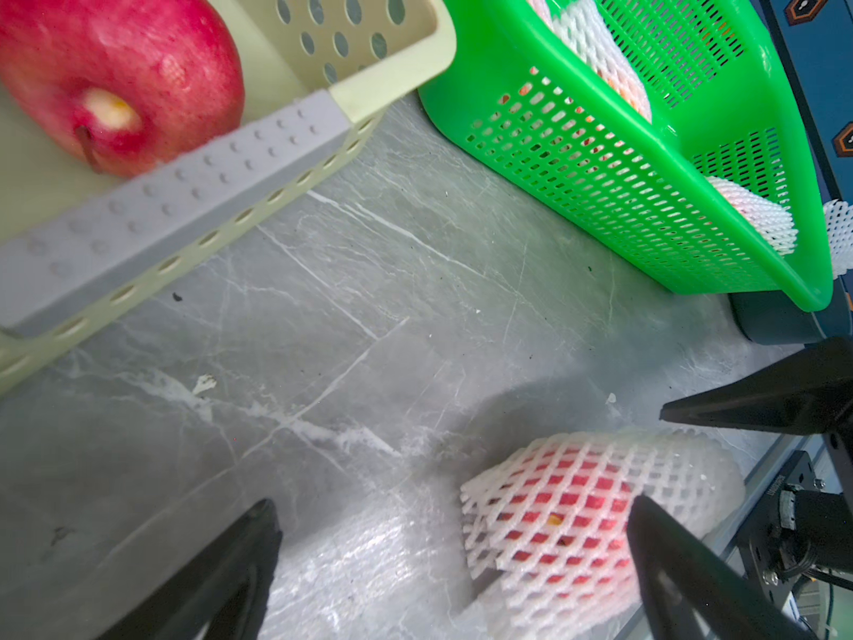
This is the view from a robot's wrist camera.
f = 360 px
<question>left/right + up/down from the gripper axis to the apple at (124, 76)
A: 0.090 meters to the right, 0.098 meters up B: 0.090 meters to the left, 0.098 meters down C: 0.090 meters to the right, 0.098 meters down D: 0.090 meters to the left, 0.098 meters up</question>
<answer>D</answer>
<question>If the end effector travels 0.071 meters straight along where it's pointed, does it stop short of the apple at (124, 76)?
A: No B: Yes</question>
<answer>A</answer>
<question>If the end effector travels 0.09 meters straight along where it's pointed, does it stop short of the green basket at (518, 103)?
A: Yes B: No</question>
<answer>A</answer>
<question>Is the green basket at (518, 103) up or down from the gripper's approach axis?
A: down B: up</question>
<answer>B</answer>
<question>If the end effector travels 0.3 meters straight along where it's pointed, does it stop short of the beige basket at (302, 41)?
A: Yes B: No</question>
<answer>B</answer>
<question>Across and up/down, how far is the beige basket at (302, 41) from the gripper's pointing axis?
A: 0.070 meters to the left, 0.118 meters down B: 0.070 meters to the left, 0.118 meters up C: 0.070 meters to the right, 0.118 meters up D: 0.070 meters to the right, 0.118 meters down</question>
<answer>B</answer>
